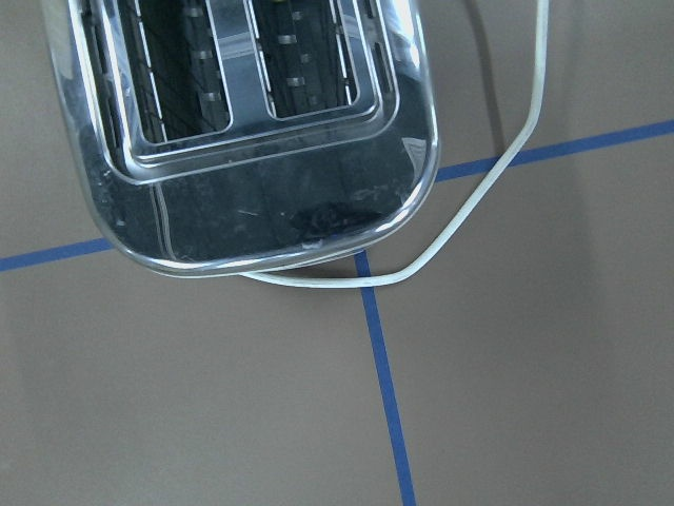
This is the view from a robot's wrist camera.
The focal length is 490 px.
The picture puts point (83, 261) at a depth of 387mm.
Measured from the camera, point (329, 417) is 379mm away.
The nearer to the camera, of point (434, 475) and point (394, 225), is point (394, 225).
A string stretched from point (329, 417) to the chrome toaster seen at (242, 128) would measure 255mm.
